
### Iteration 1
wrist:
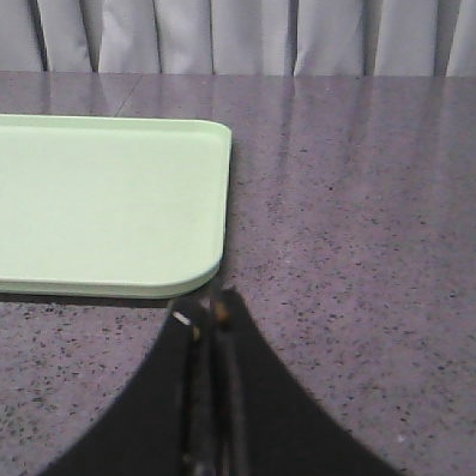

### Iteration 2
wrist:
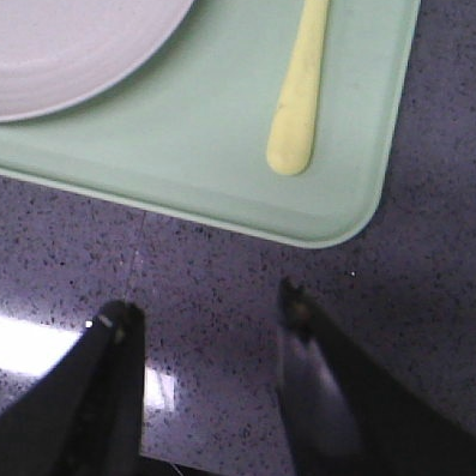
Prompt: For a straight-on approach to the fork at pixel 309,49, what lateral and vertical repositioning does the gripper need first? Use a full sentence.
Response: To line the gripper up with the fork at pixel 309,49, it should move 5.5 cm right and 2.6 cm up.

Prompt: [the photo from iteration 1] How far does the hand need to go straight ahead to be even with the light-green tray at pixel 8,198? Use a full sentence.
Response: The approach-axis offset between the TCP and the light-green tray at pixel 8,198 is 26.8 cm.

